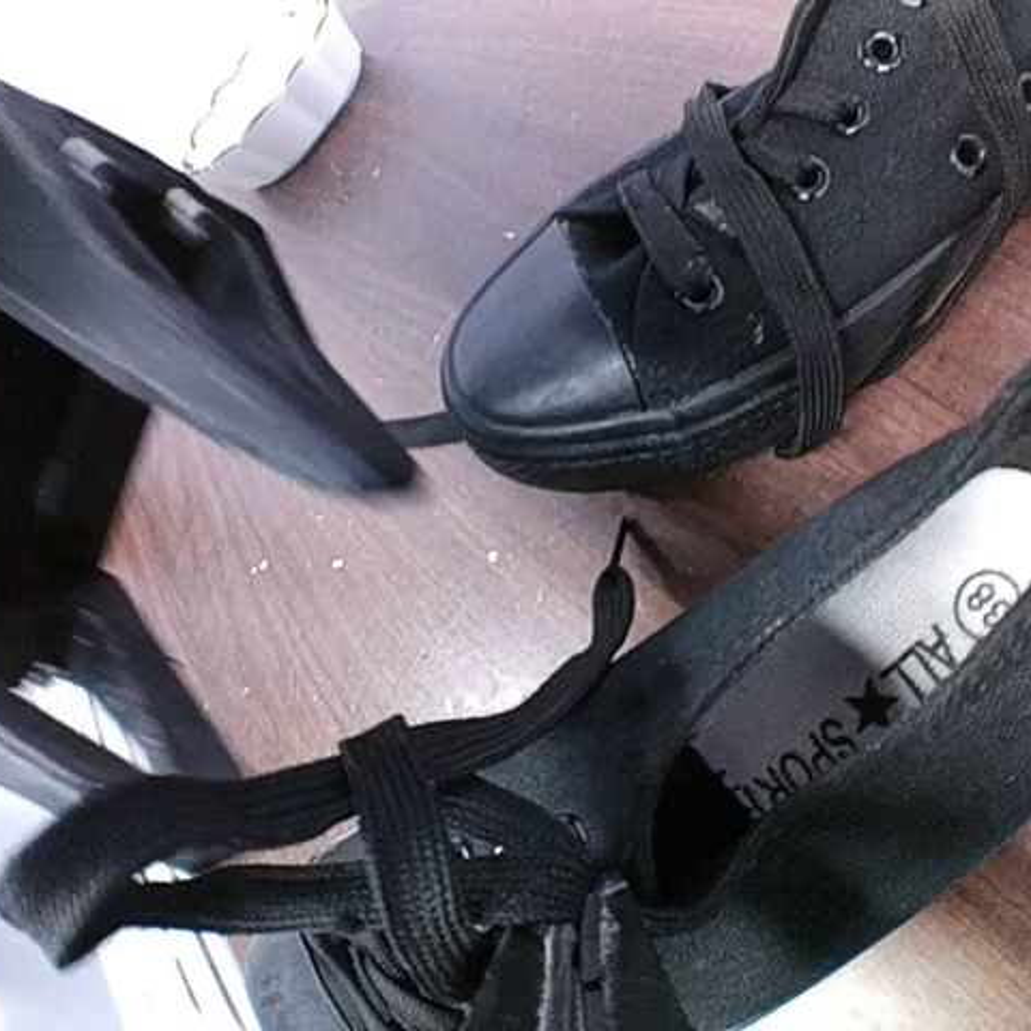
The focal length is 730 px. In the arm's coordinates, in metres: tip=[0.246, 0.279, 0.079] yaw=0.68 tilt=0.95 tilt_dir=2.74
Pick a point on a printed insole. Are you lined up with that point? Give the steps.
Printed insole: at (870, 656)
Where the gripper would land if it went straight down: (576, 901)
Offset right in the picture ≈ 0.035 m
Offset up in the picture ≈ 0.036 m
Picture right, in the arm's axes = (cos(yaw), sin(yaw)) = (cos(0.68), sin(0.68)) = (0.778, 0.629)
Picture up, in the arm's axes = (-sin(yaw), cos(yaw)) = (-0.629, 0.778)
Move = offset right × picture right + offset up × picture up = 0.035 × (0.778, 0.629) + 0.036 × (-0.629, 0.778) = (0.005, 0.050) m
Goal = tip + move = (0.246, 0.279) + (0.005, 0.050) = (0.251, 0.329) m
Length of the move = √(0.005² + 0.050²) = 0.050 m
Lined up (within 0.02 m)? 0.050 ≥ 0.02, so no
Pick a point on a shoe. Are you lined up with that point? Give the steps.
Shoe: at (690, 321)
Where the gripper would land if it went straight down: (576, 901)
Offset right in the picture ≈ 0.015 m
Offset up in the picture ≈ 0.103 m
Picture right, in the arm's axes = (cos(yaw), sin(yaw)) = (cos(0.68), sin(0.68)) = (0.778, 0.629)
Picture up, in the arm's axes = (-sin(yaw), cos(yaw)) = (-0.629, 0.778)
Move = offset right × picture right + offset up × picture up = 0.015 × (0.778, 0.629) + 0.103 × (-0.629, 0.778) = (-0.053, 0.090) m
Goal = tip + move = (0.246, 0.279) + (-0.053, 0.090) = (0.193, 0.369) m
Length of the move = √((-0.053)² + 0.090²) = 0.104 m
Lined up (within 0.02 m)? 0.104 ≥ 0.02, so no
